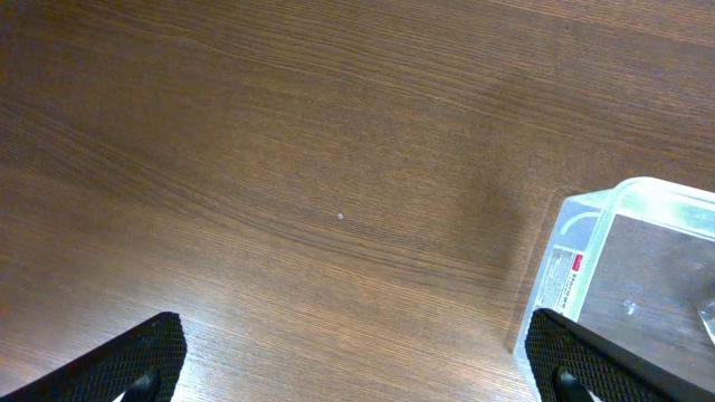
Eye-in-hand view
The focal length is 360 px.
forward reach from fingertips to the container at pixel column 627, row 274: 0.193 m
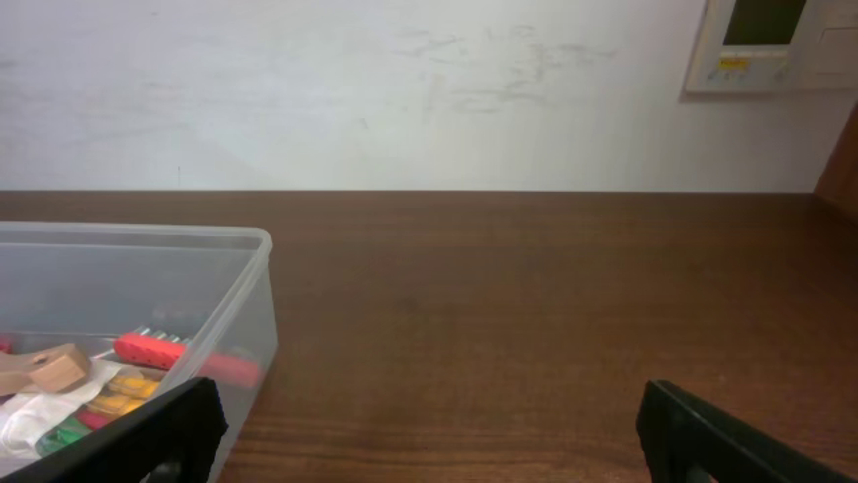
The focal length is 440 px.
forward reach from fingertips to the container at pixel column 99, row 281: 0.214 m
